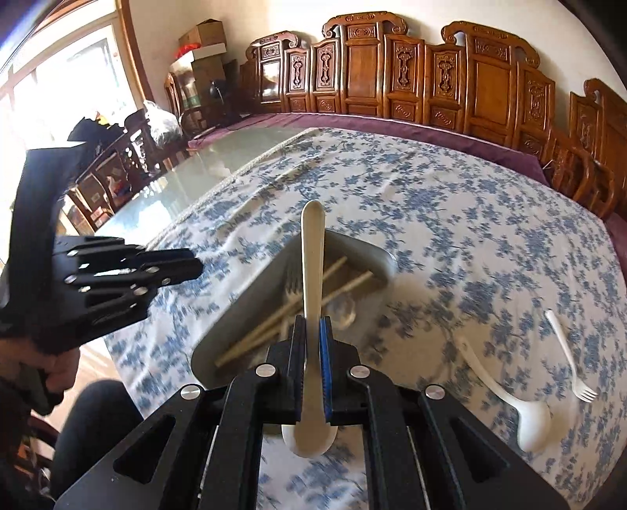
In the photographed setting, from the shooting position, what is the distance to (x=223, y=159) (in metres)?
0.651

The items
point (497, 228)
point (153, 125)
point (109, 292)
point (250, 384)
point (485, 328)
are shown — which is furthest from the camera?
point (153, 125)

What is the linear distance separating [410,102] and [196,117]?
4.684ft

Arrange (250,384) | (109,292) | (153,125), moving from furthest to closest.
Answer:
(153,125), (109,292), (250,384)

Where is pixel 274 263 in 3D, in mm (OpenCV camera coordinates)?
(-41, -2, 258)

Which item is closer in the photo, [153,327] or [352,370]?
[352,370]

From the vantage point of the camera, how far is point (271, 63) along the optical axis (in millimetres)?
1261

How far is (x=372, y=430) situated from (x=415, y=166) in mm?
522

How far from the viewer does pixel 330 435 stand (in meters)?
0.114

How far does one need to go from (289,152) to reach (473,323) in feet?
1.834

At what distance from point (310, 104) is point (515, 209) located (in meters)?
1.394

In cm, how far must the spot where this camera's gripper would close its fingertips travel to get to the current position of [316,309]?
1.2

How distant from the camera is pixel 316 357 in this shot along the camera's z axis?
0.125 metres

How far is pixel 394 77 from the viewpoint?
0.927 m

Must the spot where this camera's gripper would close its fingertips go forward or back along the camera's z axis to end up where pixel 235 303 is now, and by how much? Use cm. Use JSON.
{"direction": "forward", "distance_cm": 9.8}

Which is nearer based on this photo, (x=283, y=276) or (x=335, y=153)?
(x=283, y=276)

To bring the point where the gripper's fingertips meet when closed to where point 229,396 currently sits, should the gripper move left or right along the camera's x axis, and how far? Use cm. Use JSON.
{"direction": "left", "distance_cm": 2.7}

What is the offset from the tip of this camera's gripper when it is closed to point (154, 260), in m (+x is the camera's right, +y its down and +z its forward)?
(-0.125, -0.040, 0.032)

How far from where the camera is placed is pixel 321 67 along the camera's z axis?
43.65 inches

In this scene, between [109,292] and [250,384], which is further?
[109,292]

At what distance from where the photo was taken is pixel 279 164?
54.3 cm

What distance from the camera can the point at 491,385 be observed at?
172mm

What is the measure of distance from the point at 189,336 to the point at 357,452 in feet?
0.766

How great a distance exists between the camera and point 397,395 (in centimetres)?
6.7

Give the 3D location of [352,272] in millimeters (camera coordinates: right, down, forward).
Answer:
(49, 9, 292)

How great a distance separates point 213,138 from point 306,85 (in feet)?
2.233

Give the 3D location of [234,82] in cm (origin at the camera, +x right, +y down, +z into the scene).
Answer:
(-64.6, -150.6, 150.7)
